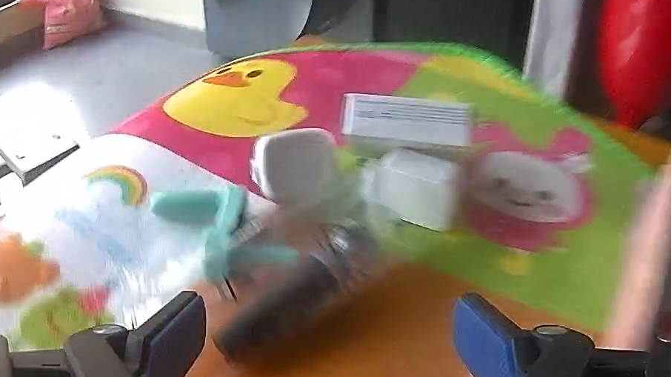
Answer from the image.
Query: Turned a quarter turn clockwise, would the white plug seen at (295, 164) sit above the small stool seen at (25, 138) in the picture?
Result: no
Query: If the arms must not cross, with one working from the image's left and the other from its right, which object goes to the right arm, the white charger seen at (414, 189) or the white plug seen at (295, 164)?
Result: the white charger
Query: Suppose a life-size photo of the red container seen at (655, 19) is scaled to the real-world size of the flat white box seen at (406, 119). Does it get enlarged?
Result: no
